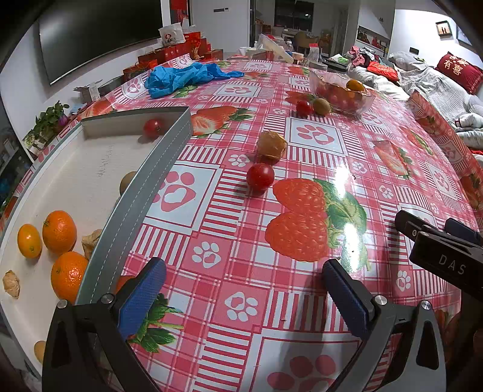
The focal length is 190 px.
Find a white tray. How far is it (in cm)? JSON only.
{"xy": [84, 172], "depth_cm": 16.3}
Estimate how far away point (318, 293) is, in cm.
10.2
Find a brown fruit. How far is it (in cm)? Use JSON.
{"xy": [321, 106], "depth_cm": 22.7}
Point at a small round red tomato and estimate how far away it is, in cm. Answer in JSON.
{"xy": [260, 176], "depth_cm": 13.8}
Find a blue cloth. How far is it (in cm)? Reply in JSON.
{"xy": [163, 80], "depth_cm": 30.5}
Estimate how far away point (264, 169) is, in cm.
13.9
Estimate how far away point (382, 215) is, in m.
0.136
